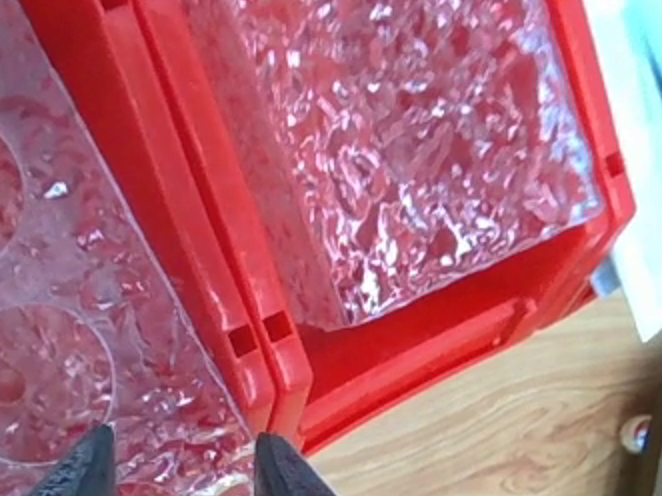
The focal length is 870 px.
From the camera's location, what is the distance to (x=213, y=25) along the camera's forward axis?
0.208 meters

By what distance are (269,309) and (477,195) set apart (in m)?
0.058

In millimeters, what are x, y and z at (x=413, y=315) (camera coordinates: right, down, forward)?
(26, 23, 298)

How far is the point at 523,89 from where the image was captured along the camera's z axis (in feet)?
0.754

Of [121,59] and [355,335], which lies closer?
[121,59]

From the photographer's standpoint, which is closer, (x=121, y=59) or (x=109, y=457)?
(x=109, y=457)

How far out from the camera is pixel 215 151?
211 mm

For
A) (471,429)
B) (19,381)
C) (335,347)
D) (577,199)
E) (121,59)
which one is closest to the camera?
(19,381)

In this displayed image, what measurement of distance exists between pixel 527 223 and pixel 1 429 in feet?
0.454

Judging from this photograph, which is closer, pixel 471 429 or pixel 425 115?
pixel 425 115

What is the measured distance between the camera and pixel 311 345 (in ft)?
0.961

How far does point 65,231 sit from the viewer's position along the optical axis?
0.617 feet

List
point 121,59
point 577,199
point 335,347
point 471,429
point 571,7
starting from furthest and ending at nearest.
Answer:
point 471,429
point 335,347
point 571,7
point 577,199
point 121,59

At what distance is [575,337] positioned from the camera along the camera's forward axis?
1.236ft

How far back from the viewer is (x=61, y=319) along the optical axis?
0.603 feet

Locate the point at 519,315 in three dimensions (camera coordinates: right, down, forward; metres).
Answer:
(0.061, 0.023, 0.303)

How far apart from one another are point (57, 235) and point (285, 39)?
69 millimetres

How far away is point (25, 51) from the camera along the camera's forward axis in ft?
0.633

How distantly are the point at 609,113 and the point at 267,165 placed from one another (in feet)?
0.380

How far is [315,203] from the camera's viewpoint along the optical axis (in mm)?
211

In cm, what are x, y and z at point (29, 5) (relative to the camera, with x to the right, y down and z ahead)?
(-7.2, -5.8, 20.4)

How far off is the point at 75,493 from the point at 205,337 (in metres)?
0.114

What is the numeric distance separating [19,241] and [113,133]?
1.53 inches
